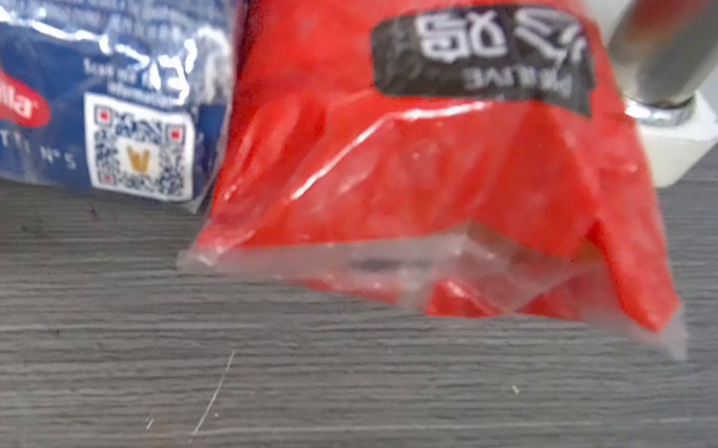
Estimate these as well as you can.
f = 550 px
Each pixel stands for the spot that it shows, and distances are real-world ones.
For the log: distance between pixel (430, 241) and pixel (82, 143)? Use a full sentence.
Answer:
The segment joining pixel (430, 241) and pixel (82, 143) has a length of 63mm.
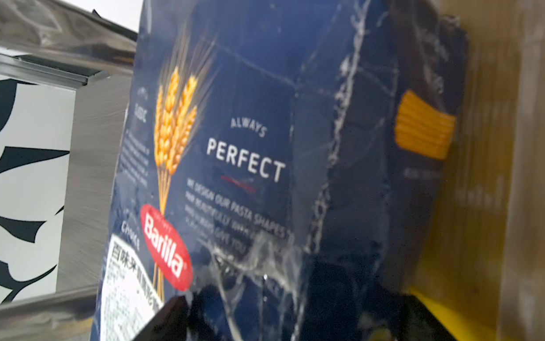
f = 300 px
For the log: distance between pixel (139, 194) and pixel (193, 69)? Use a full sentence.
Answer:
The segment joining pixel (139, 194) and pixel (193, 69) has a length of 64mm.
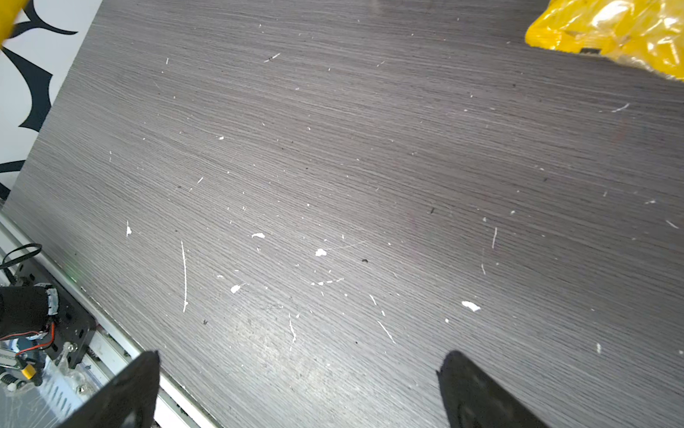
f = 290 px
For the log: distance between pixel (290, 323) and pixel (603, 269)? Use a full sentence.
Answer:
The segment joining pixel (290, 323) and pixel (603, 269) has a length of 258mm.
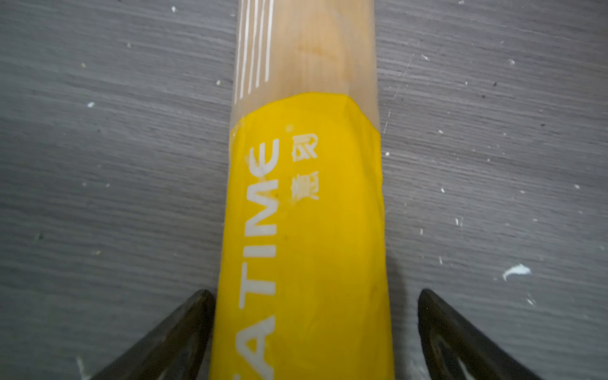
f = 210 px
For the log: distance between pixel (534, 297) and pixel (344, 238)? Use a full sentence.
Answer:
The segment joining pixel (534, 297) and pixel (344, 238) has a length of 122mm.
